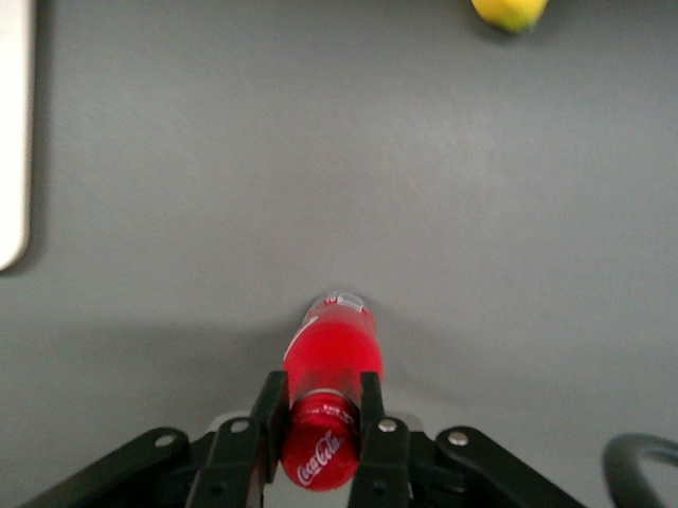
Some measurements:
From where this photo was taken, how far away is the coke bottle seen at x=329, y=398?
142 mm.
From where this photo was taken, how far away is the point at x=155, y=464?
98 mm.
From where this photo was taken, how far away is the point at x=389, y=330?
323 mm.
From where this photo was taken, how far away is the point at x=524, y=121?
318 mm.
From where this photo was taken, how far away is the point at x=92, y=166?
317 mm.
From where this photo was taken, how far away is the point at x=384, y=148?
318 mm.
